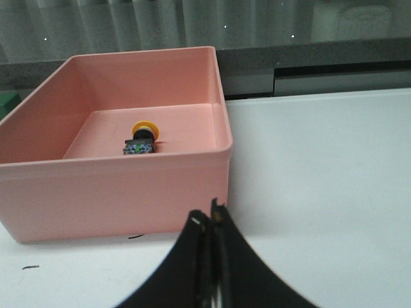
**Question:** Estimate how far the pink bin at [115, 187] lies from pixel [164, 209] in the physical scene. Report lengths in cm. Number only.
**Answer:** 5.1

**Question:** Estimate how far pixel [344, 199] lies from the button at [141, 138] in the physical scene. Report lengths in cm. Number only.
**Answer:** 26.3

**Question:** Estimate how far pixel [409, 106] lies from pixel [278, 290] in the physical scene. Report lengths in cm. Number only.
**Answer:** 56.5

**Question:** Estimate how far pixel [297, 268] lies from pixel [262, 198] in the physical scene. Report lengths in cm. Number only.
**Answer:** 9.3

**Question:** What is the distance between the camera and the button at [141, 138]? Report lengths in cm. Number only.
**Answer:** 43.1

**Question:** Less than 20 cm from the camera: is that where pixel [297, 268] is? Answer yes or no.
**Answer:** no

